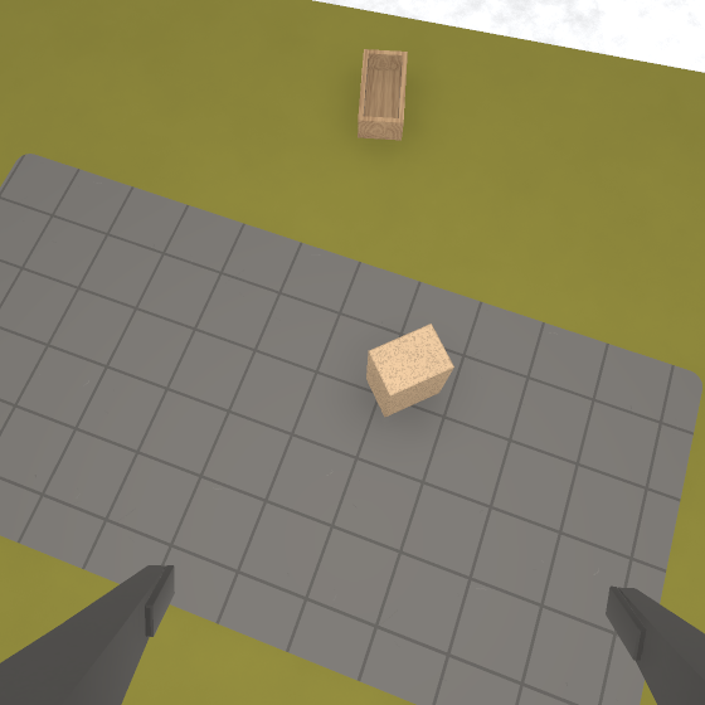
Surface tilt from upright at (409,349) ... 90 degrees
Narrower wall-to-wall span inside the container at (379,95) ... 2.8 cm
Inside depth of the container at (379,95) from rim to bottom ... 1.8 cm
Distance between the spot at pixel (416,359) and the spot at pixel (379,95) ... 25.5 cm
